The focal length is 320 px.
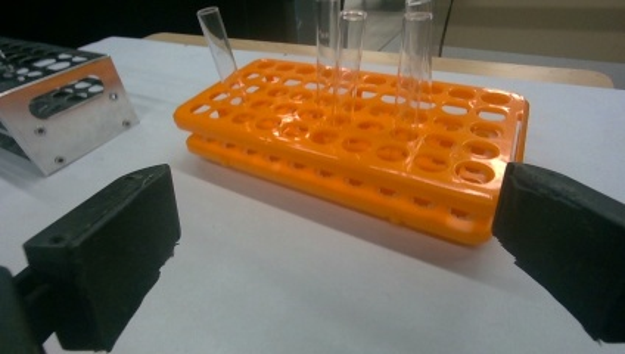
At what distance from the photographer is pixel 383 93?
25.0 cm

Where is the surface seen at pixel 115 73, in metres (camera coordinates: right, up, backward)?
(-0.191, 0.101, -0.309)

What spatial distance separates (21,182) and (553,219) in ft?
1.220

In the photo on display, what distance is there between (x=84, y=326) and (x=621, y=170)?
31.8 centimetres

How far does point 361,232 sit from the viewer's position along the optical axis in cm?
20.7

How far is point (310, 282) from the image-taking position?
0.595ft

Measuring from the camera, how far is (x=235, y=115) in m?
0.240

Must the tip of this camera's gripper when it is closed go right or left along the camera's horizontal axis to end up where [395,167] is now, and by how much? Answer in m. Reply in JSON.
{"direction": "right", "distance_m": 0.038}

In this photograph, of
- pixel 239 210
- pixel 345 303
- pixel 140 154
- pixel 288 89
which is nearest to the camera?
pixel 345 303

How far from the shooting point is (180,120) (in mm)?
249

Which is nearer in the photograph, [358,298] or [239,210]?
[358,298]

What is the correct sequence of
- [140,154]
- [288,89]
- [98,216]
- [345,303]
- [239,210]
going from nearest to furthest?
[98,216]
[345,303]
[239,210]
[288,89]
[140,154]

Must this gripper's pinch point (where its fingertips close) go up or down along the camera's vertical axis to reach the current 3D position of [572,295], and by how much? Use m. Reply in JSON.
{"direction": "down", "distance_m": 0.018}

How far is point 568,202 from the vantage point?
0.214 ft

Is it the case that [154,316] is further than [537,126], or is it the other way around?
[537,126]

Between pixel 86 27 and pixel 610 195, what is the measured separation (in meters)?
0.968

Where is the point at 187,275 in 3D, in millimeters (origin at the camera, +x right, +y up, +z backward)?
(-75, -59, -192)

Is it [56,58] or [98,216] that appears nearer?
[98,216]

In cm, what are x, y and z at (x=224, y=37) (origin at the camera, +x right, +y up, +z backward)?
(-6.3, 10.0, -23.0)

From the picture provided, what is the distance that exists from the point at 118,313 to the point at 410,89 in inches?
8.32

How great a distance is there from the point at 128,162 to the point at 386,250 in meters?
0.238

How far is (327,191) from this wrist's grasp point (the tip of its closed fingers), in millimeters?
101

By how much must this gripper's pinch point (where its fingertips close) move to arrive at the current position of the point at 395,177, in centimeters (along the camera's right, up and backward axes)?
(3.8, 0.6, -6.6)

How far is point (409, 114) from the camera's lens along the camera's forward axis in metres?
0.222

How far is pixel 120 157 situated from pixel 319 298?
0.236 metres

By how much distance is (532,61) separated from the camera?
131.2 cm

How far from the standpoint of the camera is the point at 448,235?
0.603 feet
